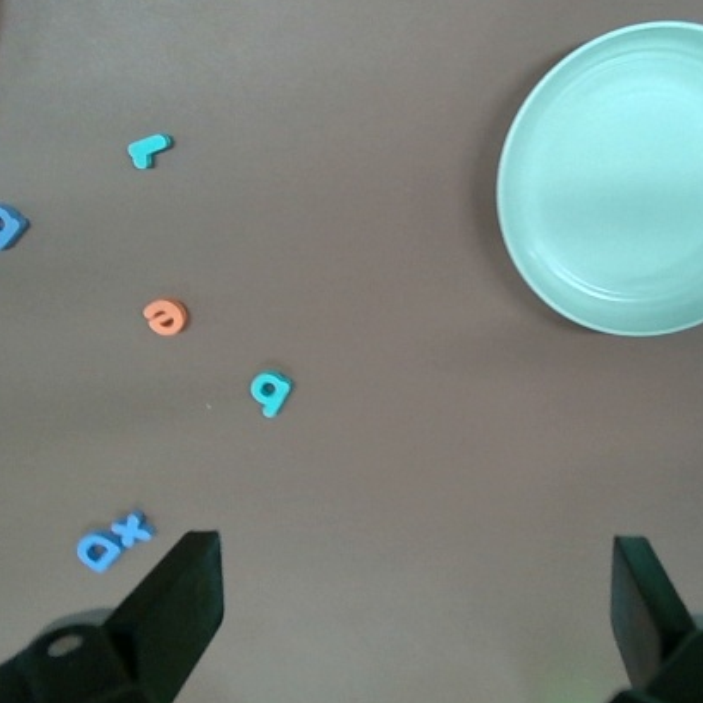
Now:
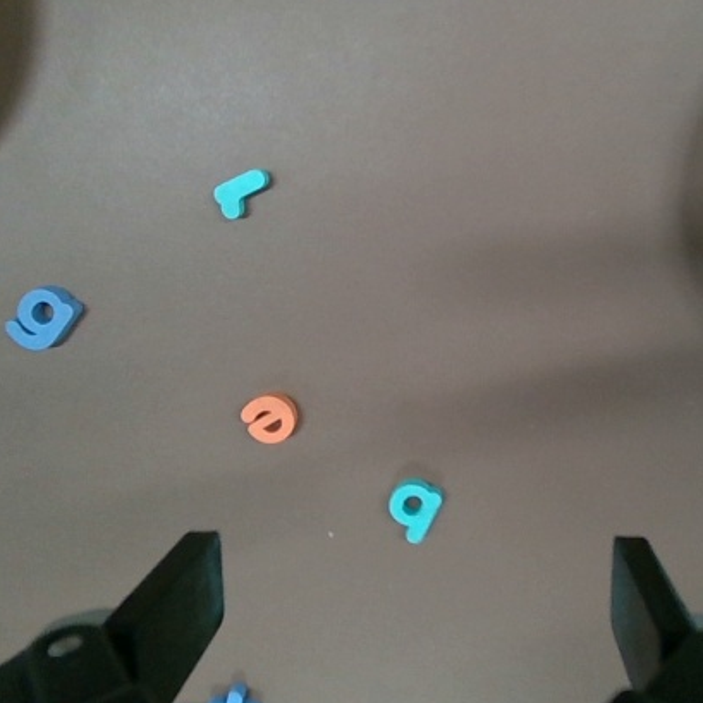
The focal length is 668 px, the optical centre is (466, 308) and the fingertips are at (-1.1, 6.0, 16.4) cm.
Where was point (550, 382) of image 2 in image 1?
[373, 308]
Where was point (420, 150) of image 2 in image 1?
[283, 131]
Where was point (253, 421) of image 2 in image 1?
[152, 318]
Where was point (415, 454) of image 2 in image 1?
[272, 352]
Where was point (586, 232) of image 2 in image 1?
[403, 202]
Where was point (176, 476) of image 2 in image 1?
[94, 355]
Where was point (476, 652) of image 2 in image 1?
[312, 500]
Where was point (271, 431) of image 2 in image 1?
[166, 326]
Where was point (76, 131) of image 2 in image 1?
[25, 91]
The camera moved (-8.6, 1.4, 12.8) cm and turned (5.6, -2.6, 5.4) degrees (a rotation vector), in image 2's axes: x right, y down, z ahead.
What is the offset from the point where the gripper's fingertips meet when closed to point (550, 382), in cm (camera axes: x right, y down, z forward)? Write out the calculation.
Same point in image 1: (373, 308)
Lens distortion: small
Without the rotation = (373, 308) rotated by (-5.6, 2.6, -5.4) degrees = (407, 381)
Disparity in x = 407 - 550 = -143 px
Pixels from centre = 407 - 466 = -59 px
Depth = (focal length · move right - pixels from centre · move ahead) / disparity = (668 · (-8.6) - (-59) · 12.8) / (-143) = (-5744.8 - (-755.2)) / (-143) = -4989.6 / (-143) = 34.9 cm
Right of the camera = (x - centre x) · depth / focal length = (550 - 466) · 34.9 / 668 = 4.4 cm
Down from the camera = (y - centre y) · depth / focal length = (382 - 308) · 34.9 / 668 = 3.9 cm
Offset = (right, down, depth) - fingertips = (4.4, 3.9, 34.9) - (-1.1, 6.0, 16.4) = (5.5, -2.1, 18.5) cm
Between the fingers? no
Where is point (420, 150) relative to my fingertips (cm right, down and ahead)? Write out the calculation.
Same point in image 1: (283, 131)
Lens distortion: small
Without the rotation = (283, 131) rotated by (-5.6, 2.6, -5.4) degrees = (306, 217)
Disparity in x = 306 - 420 = -114 px
Pixels from centre = 306 - 466 = -160 px
Depth = (focal length · move right - pixels from centre · move ahead) / disparity = (668 · (-8.6) - (-160) · 12.8) / (-114) = (-5744.8 - (-2048)) / (-114) = -3696.8 / (-114) = 32.4 cm
Right of the camera = (x - centre x) · depth / focal length = (420 - 466) · 32.4 / 668 = -2.2 cm
Down from the camera = (y - centre y) · depth / focal length = (150 - 308) · 32.4 / 668 = -7.7 cm
Offset = (right, down, depth) - fingertips = (-2.2, -7.7, 32.4) - (-1.1, 6.0, 16.4) = (-1.1, -13.7, 16.0) cm
Between the fingers? no
